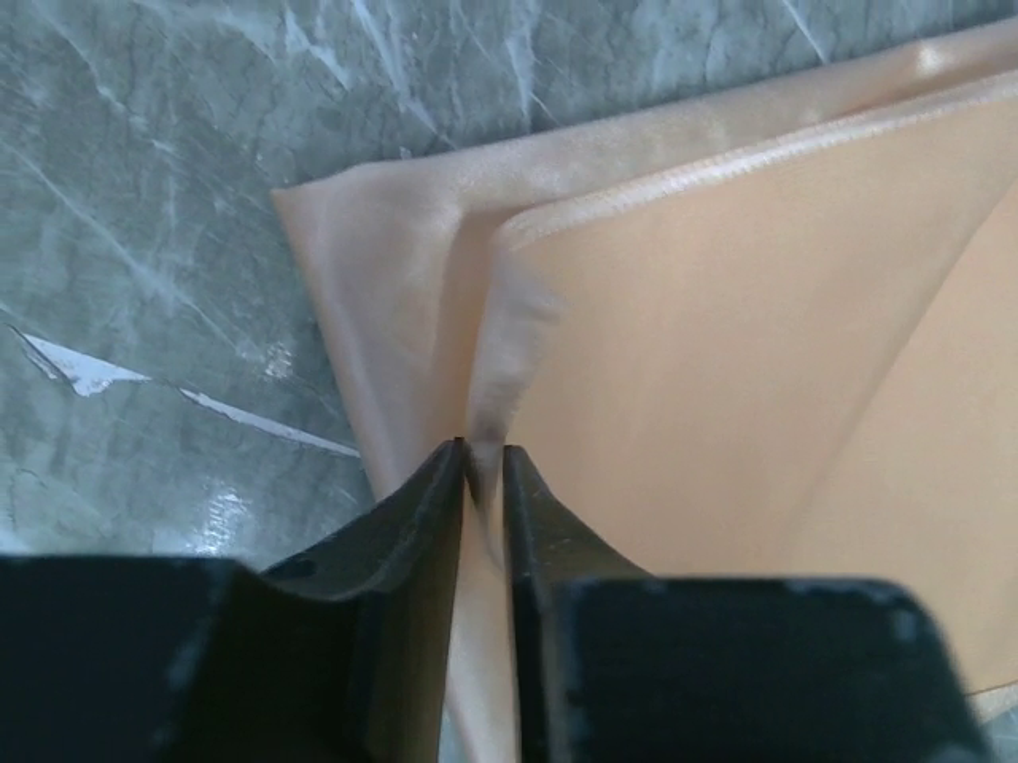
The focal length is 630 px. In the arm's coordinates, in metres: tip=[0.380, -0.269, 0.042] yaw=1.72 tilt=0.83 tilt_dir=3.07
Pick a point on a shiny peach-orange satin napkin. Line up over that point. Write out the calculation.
Shiny peach-orange satin napkin: at (734, 305)
Going straight down, the gripper lands at: (471, 448)
Offset right in the image ≈ 0.080 m
Offset up in the image ≈ 0.040 m
Image right, in the arm's axes = (cos(yaw), sin(yaw)) = (cos(1.72), sin(1.72)) = (-0.149, 0.989)
Image up, in the arm's axes = (-sin(yaw), cos(yaw)) = (-0.989, -0.149)
Move = offset right × image right + offset up × image up = 0.080 × (-0.149, 0.989) + 0.040 × (-0.989, -0.149) = (-0.051, 0.073) m
Goal = tip + move = (0.380, -0.269) + (-0.051, 0.073) = (0.329, -0.196) m
Length of the move = √((-0.051)² + 0.073²) = 0.089 m
Lined up to begin with (within 0.02 m)? 0.089 ≥ 0.02, so no
